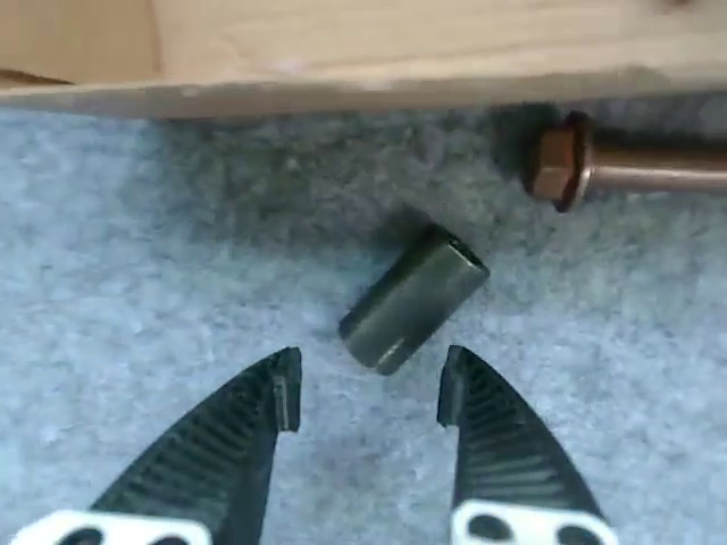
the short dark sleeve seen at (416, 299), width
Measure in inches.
0.8 inches

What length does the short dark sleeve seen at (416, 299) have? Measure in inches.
1.8 inches

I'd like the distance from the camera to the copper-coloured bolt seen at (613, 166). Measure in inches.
4.7 inches

